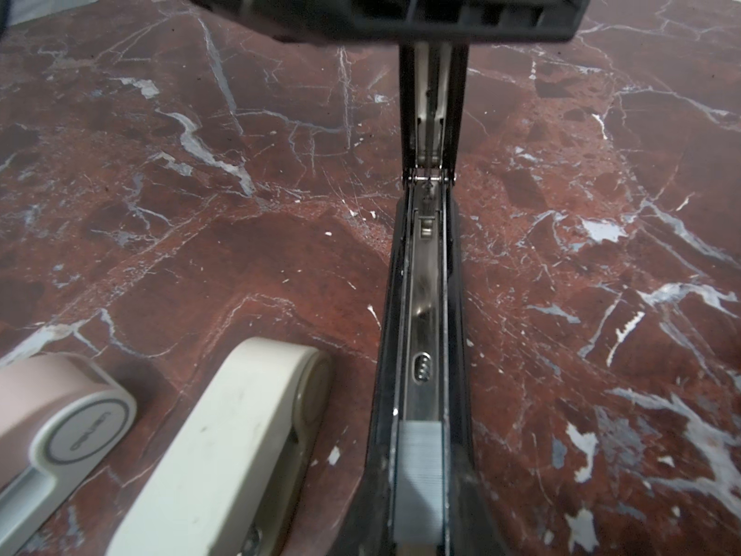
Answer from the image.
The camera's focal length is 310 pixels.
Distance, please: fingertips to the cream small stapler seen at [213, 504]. 50 millimetres
